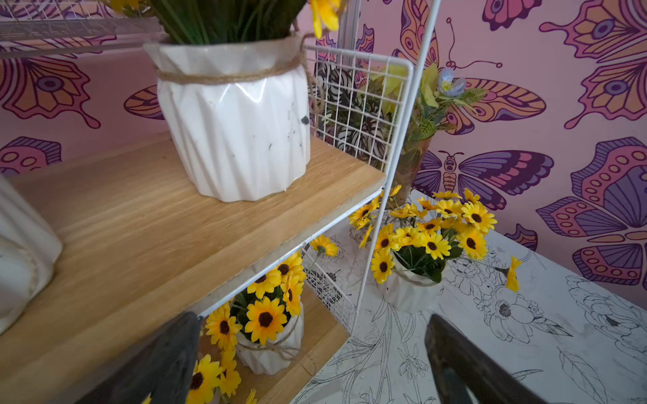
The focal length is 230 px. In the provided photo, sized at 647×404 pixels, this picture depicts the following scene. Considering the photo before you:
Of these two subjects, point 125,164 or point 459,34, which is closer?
point 125,164

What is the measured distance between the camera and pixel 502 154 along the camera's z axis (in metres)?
0.45

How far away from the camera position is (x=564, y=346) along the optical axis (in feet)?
1.04

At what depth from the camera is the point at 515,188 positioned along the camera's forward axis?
45.5 cm

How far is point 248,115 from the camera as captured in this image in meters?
0.11

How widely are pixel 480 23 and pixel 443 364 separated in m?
0.53

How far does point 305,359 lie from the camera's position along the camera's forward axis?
0.29m

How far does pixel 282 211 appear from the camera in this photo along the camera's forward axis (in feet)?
0.45

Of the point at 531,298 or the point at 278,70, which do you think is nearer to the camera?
the point at 278,70

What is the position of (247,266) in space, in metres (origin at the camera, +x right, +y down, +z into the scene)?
(-0.032, 0.031, 0.111)

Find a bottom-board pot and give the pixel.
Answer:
(269, 350)

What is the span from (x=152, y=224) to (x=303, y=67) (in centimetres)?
12.2

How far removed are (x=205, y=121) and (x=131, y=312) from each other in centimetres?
8.6

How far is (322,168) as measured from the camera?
17.2cm

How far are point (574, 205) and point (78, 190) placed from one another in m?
0.67

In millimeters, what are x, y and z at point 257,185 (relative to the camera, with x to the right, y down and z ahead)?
(-34, -7, 138)

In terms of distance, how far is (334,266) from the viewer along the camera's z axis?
409 mm

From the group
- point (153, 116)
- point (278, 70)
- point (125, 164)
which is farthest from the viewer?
point (153, 116)
